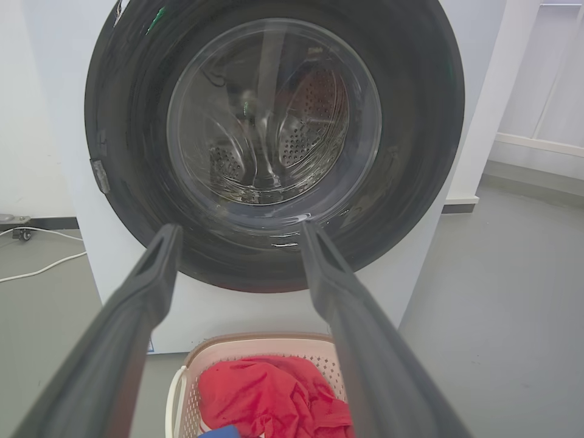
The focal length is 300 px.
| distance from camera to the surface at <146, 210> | 16 inches |
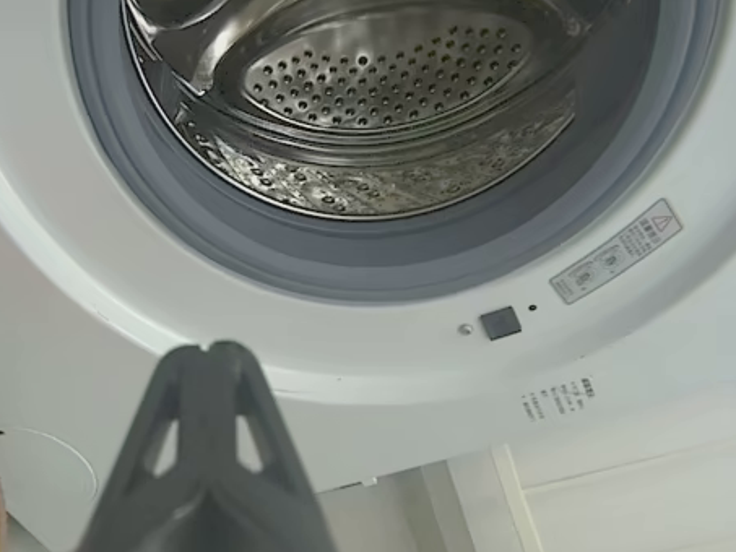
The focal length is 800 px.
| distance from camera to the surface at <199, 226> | 20 inches |
